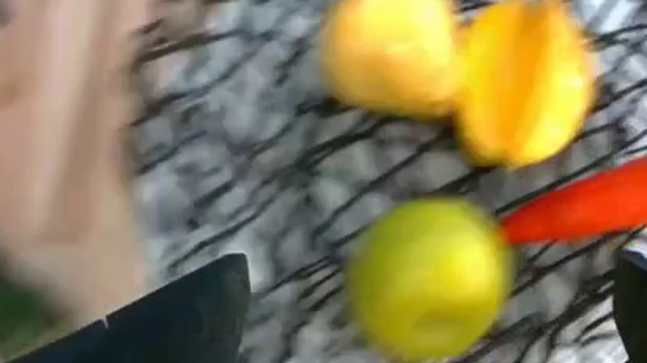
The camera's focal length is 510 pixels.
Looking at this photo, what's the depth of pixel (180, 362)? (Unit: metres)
Approximately 0.081 metres.
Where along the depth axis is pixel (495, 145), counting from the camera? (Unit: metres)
The depth is 0.239 metres.
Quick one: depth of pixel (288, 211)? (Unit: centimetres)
About 29.8 centimetres from the camera.
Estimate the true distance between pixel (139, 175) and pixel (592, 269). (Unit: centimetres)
26.4 centimetres
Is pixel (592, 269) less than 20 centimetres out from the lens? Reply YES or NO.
NO
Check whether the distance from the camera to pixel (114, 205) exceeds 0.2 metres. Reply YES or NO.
YES
